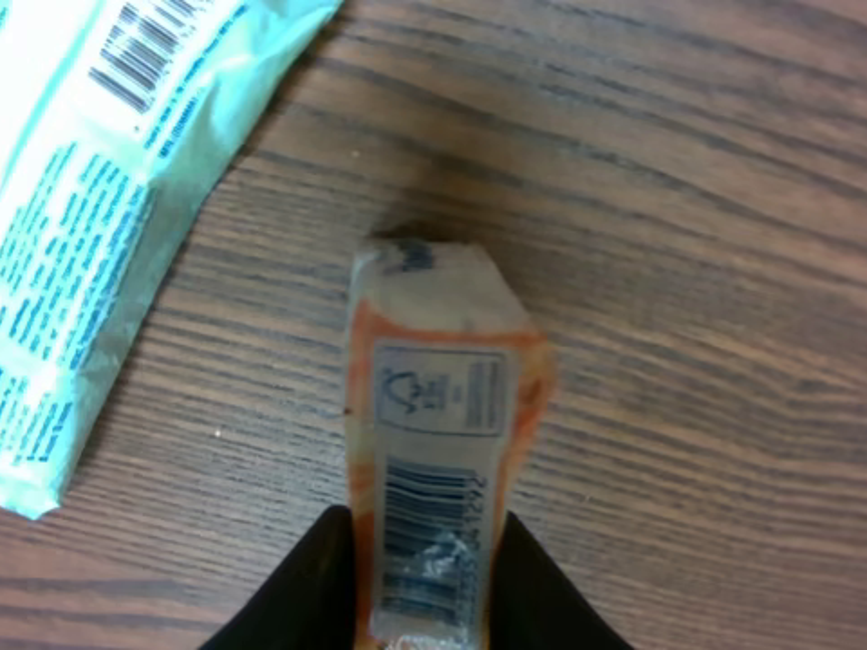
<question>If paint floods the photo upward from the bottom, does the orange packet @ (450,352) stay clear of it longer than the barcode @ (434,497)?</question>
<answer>Yes</answer>
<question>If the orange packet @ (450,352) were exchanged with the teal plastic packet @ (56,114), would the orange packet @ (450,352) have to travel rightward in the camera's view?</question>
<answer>No</answer>
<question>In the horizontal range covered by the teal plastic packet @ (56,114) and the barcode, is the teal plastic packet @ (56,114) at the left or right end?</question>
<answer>Left</answer>
